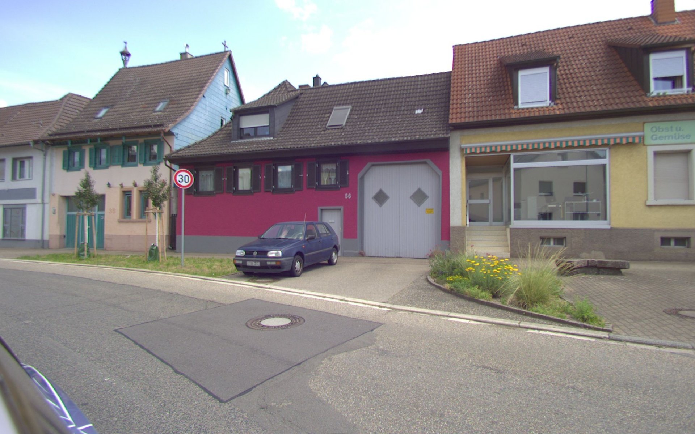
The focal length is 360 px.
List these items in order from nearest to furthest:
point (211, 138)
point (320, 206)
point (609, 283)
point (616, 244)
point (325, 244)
point (609, 283)
point (325, 244)
point (616, 244)
point (320, 206)
point (211, 138)

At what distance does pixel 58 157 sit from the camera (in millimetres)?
20702

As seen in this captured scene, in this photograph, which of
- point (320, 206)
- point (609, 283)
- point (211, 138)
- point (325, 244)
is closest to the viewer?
point (609, 283)

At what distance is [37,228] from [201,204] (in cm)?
1153

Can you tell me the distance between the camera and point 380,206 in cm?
1450

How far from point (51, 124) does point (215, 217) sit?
14.7 m

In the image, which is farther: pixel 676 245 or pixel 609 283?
pixel 676 245

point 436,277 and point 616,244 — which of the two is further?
point 616,244

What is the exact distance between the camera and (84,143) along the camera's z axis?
19878 millimetres

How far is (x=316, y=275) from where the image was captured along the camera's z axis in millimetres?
9754

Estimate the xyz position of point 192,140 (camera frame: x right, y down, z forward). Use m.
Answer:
(-8.07, -3.97, 19.53)

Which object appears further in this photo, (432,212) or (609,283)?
(432,212)

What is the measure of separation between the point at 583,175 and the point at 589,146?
13.9 feet

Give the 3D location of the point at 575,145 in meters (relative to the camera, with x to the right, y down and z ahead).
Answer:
(7.75, -2.28, 11.99)

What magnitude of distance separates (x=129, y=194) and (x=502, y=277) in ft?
61.7

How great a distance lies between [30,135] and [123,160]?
815cm

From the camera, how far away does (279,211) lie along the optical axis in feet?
51.7

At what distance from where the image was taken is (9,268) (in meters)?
12.4

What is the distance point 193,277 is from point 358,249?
6763 mm

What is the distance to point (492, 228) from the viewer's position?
1419cm

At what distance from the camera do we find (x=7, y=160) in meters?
21.9

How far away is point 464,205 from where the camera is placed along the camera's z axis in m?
13.2

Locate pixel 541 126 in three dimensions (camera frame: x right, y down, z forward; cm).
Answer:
(690, -300, 1249)
